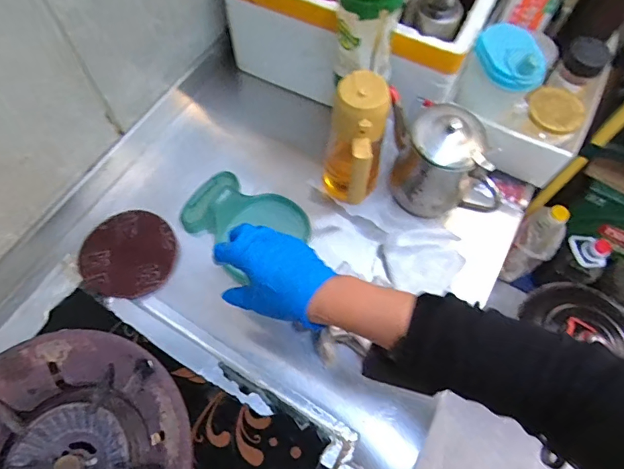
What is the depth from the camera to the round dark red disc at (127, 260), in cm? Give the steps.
Opposite edges: (78, 254), (178, 254)
Real size across the view ≈ 13.0 cm
Size in pixels = 178 - 78 = 100 px
Focal length ≈ 430 px
Depth = focal length × real size / size in pixels = 430 × 13.0 / 100 = 55.9 cm
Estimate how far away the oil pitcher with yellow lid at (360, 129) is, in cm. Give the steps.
Opposite edges: (368, 70), (343, 203)
Real size across the view ≈ 16.5 cm
Size in pixels = √((368 - 343)² + (203 - 70)²) = 135 px
Depth = focal length × real size / size in pixels = 430 × 16.5 / 135 = 52.6 cm
